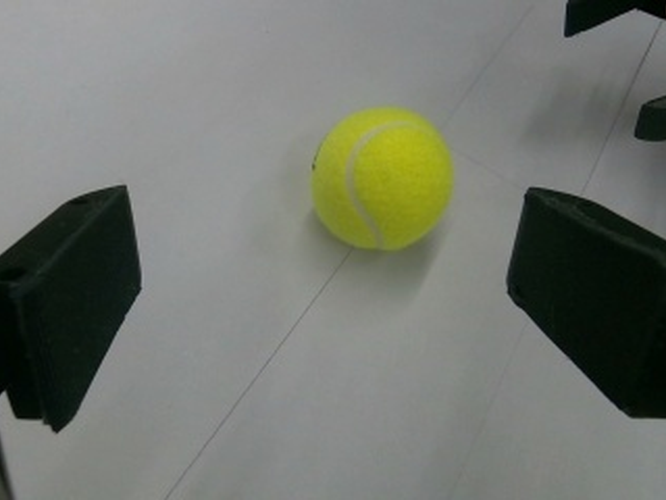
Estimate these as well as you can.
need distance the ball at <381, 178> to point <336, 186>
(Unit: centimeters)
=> From the ball at <381, 178> to point <336, 186> it is 2 centimeters.
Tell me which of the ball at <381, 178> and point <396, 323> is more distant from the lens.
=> Between the ball at <381, 178> and point <396, 323>, the greater distance from the camera belongs to point <396, 323>.
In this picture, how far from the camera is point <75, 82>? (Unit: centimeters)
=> Point <75, 82> has a depth from the camera of 25 centimeters.
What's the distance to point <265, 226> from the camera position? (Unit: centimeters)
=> Seen from the camera, point <265, 226> lies at a depth of 23 centimeters.
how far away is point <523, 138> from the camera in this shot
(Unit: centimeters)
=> Point <523, 138> sits 30 centimeters from the camera.
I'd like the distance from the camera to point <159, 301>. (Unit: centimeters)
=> In camera coordinates, point <159, 301> has a depth of 20 centimeters.
